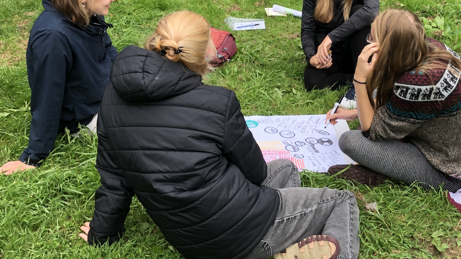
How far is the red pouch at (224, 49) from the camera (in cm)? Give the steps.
Edges: (214, 27), (214, 67)
Physical size: about 37.5 cm
Size in the image = 67 - 27 = 40 px
Focal length: about 500 px
Distance from the camera = focal length * physical size / size in the image = 500 * 37.5 / 40 = 468.8 cm
